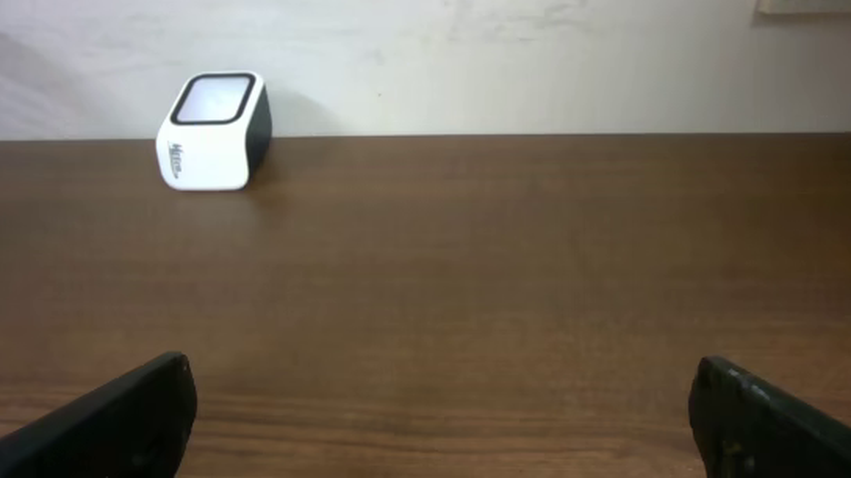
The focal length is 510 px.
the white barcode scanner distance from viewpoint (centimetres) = 49.0
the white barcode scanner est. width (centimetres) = 11.4
